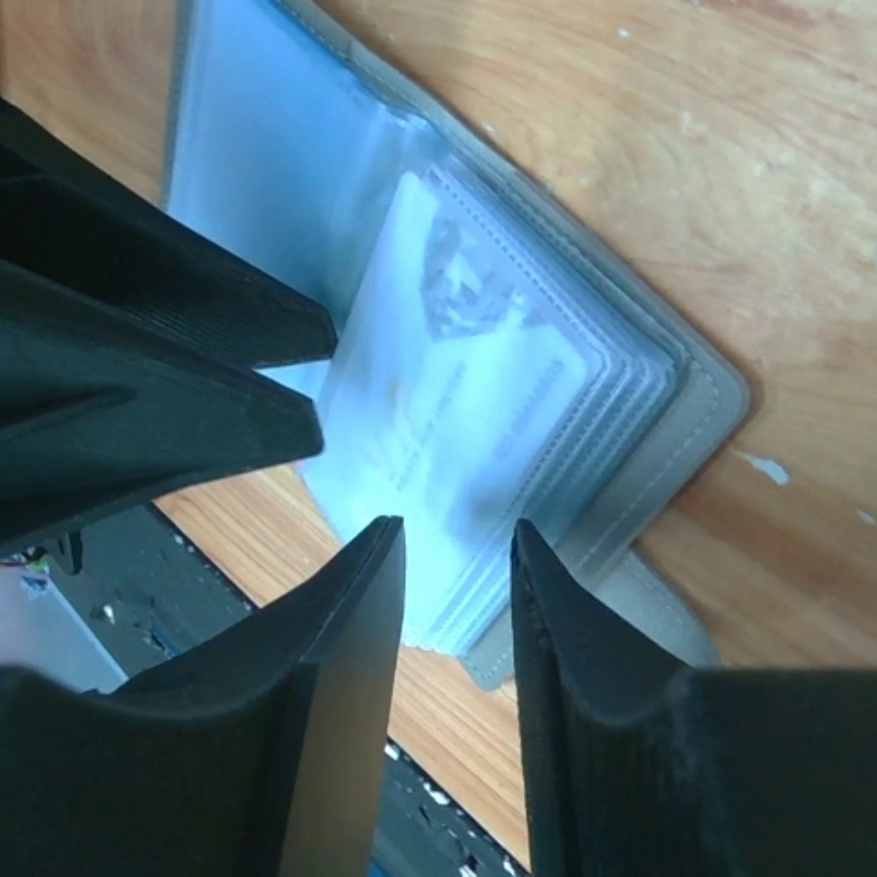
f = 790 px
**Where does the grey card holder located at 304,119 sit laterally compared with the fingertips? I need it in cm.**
left 3.1 cm

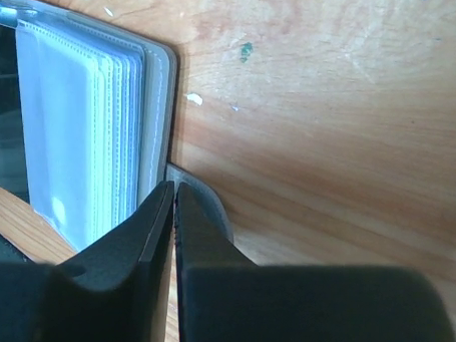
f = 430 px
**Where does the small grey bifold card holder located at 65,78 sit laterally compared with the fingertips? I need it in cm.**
left 3.8 cm

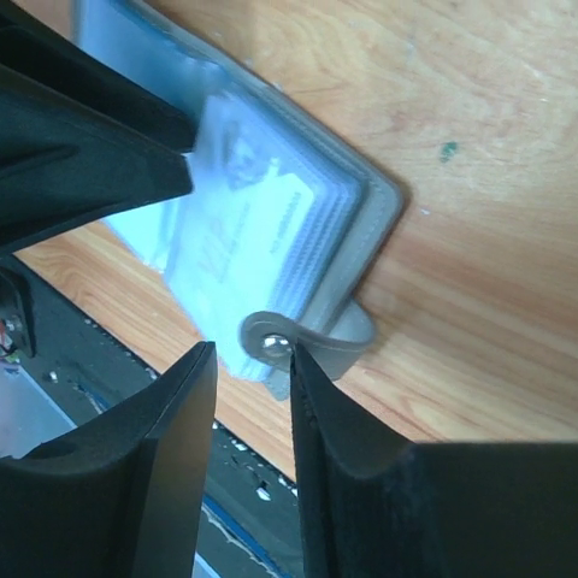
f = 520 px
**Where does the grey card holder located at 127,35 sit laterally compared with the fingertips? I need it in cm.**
left 4.6 cm

